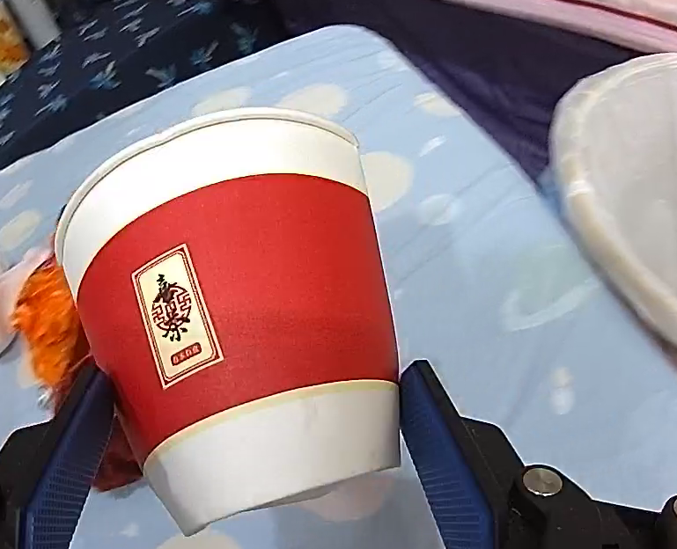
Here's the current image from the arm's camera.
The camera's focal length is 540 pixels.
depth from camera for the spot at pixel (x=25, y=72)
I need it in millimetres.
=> 778
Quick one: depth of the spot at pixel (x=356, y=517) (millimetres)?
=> 202
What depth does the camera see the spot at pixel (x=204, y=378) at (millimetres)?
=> 99
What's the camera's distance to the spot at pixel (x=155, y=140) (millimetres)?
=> 115
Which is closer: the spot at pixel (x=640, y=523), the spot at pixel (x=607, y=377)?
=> spot at pixel (x=640, y=523)
